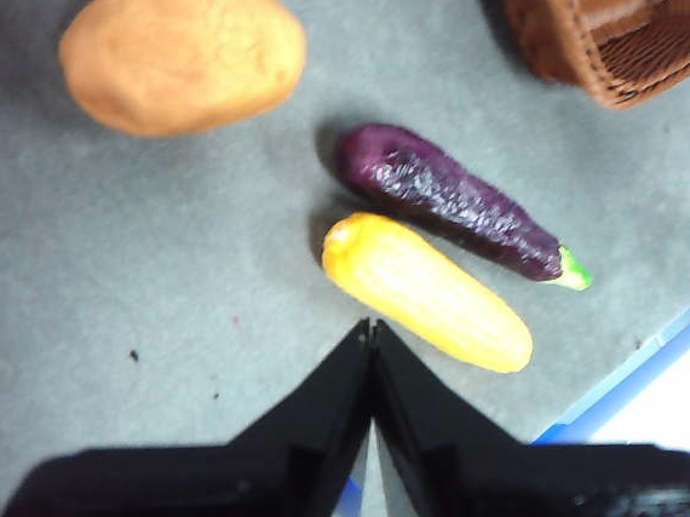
Input: From the potato at x=174, y=53, how far is the yellow corn cob at x=377, y=259 (centimetres)?
Output: 11.3
Input: What is the distance between the camera and the basket (centimetres)?
Output: 37.4
Input: I'm curious how wide the yellow corn cob is. (in centimetres)
Output: 3.7
Input: Find the distance between the yellow corn cob and the camera. (in centimetres)
Output: 23.8
